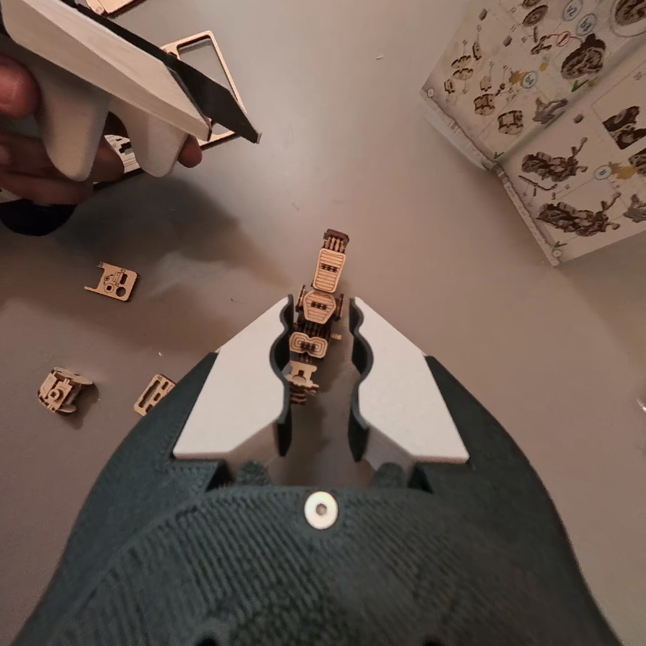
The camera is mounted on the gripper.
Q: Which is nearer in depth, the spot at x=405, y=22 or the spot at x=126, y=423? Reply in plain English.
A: Should be the spot at x=126, y=423.
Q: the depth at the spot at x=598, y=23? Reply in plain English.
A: The camera is 13.9 centimeters from the spot at x=598, y=23.
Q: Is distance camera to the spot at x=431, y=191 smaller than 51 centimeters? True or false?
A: true
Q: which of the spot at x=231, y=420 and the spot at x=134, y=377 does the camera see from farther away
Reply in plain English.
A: The spot at x=134, y=377 is further.
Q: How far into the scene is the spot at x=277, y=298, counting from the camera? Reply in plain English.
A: The depth is 19.9 centimeters.
